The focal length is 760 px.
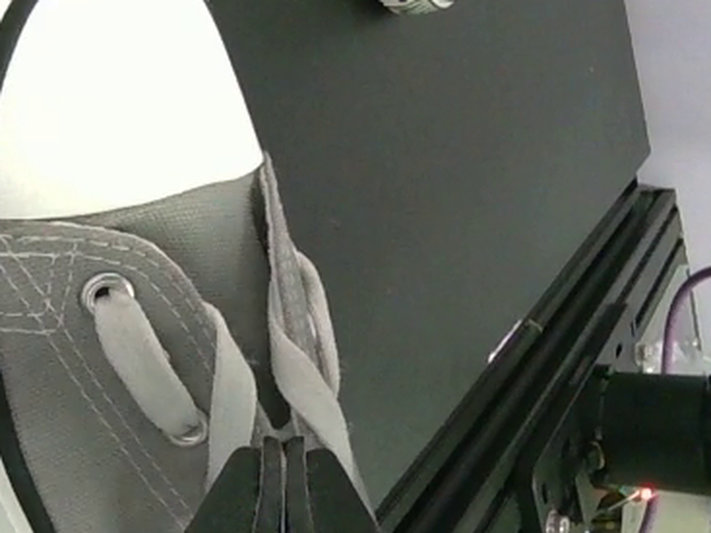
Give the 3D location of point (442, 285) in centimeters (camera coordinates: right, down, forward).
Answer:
(3.6, 0.8, 33.0)

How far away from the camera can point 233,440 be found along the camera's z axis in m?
0.147

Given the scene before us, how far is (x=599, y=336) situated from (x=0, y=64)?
1.365 ft

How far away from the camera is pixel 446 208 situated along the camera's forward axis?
0.337 meters

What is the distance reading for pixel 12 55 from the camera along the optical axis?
0.122 m

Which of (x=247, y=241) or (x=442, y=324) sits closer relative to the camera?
(x=247, y=241)

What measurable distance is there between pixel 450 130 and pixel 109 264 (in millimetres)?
235

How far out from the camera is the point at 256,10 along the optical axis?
235 mm

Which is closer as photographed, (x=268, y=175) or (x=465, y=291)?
(x=268, y=175)

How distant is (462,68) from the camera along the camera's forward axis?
356 millimetres

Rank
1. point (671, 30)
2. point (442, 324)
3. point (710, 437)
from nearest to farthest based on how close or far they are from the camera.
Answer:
point (442, 324) < point (710, 437) < point (671, 30)

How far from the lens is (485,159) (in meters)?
0.372

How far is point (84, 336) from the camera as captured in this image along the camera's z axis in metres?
0.135

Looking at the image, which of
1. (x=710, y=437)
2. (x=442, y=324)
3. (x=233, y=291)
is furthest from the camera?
(x=710, y=437)

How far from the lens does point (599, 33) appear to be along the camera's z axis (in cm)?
54.1

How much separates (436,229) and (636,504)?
11.50 inches

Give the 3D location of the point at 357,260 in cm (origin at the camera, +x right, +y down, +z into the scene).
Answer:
(0.0, -0.2, 27.7)

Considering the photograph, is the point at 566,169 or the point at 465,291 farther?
the point at 566,169

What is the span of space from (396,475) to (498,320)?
11.1 centimetres

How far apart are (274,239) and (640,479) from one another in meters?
0.339

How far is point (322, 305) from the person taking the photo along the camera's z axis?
16.8 centimetres

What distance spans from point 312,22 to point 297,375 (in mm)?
150

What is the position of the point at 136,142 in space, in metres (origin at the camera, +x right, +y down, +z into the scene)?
(-0.040, -0.023, 0.136)
